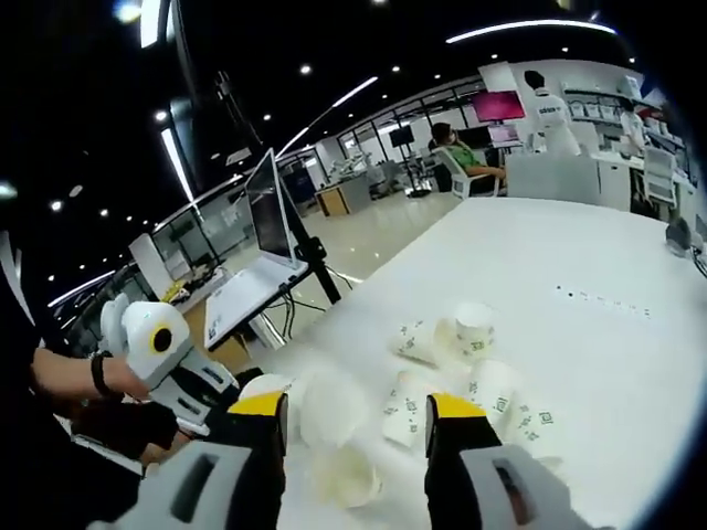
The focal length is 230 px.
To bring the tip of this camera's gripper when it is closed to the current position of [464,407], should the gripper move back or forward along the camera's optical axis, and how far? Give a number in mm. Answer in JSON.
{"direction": "back", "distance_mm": 44}

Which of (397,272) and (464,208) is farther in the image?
(464,208)

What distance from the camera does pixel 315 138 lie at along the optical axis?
520.4cm

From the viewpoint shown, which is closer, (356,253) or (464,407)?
(464,407)

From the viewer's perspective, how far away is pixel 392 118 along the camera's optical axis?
4.53 meters

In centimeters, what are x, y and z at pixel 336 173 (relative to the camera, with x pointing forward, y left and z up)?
(484.9, 43.1, 247.5)

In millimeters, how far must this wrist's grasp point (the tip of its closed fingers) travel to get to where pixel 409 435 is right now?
157

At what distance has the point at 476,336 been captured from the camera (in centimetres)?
26.6

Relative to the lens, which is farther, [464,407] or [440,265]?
[440,265]

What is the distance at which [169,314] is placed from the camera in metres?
0.15

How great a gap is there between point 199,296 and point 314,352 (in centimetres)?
145.8

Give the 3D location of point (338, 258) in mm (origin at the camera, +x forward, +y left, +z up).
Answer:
(2869, 208, 295)

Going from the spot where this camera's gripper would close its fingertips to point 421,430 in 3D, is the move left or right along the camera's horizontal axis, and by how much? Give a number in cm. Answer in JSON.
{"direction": "right", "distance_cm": 6.7}

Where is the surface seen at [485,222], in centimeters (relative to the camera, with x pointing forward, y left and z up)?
(67.3, -43.7, 20.3)

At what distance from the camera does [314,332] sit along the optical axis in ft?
1.73

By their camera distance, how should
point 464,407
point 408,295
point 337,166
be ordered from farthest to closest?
point 337,166 > point 408,295 > point 464,407

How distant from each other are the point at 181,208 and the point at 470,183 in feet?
19.43

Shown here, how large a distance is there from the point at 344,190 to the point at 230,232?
3002mm

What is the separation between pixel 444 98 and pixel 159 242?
23.942 feet

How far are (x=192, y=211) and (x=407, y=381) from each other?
6.12 meters

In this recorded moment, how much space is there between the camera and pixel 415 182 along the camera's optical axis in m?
4.49

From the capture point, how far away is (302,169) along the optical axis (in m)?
5.31

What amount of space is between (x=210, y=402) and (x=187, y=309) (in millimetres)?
1628

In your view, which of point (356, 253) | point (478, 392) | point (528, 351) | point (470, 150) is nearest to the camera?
point (478, 392)

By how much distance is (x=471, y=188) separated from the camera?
162.7 centimetres

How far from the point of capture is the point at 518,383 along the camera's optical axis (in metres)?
0.22

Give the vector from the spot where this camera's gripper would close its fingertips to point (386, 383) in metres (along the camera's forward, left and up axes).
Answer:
(0.211, -0.037, -0.104)
